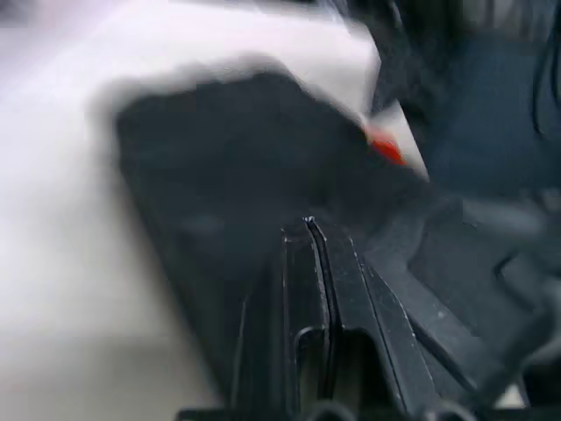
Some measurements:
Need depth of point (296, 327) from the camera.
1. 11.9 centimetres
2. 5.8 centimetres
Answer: 2
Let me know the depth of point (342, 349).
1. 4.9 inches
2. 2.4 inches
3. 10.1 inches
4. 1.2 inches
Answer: 2
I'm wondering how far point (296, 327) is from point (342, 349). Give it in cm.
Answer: 1.0 centimetres
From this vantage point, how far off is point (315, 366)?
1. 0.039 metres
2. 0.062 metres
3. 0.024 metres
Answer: 2
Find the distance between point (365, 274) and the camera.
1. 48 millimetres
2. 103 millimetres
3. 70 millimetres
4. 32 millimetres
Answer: 3
